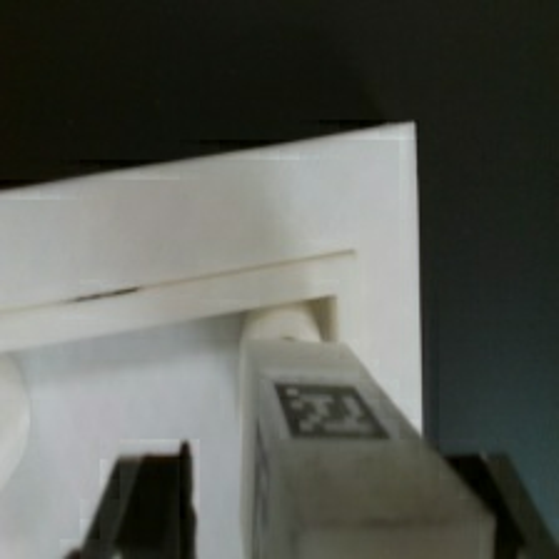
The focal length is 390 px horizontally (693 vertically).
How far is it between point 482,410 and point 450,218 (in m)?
0.05

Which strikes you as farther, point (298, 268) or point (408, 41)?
point (408, 41)

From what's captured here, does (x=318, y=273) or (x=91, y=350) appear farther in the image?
(x=91, y=350)

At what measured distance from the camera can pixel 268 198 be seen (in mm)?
124

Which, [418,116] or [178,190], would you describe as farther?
[418,116]

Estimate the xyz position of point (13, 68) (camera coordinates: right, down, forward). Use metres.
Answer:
(-0.097, -0.042, 0.142)

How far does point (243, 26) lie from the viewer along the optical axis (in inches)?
5.67

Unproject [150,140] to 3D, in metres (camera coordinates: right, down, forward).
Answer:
(-0.049, -0.028, 0.147)

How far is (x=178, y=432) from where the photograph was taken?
0.16 m

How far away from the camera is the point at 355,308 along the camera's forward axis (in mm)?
130

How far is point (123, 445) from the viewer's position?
0.16 meters

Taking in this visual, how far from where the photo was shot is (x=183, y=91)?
146 millimetres

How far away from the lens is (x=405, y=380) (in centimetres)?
13.3

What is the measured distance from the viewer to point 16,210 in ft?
0.40

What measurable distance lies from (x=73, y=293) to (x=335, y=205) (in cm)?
8.4

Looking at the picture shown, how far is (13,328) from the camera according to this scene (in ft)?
0.41

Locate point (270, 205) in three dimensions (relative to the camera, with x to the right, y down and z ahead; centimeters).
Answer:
(-0.4, -1.2, 12.5)

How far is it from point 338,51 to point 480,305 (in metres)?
0.08

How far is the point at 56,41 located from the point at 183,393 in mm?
86

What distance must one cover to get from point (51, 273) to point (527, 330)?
0.18 m
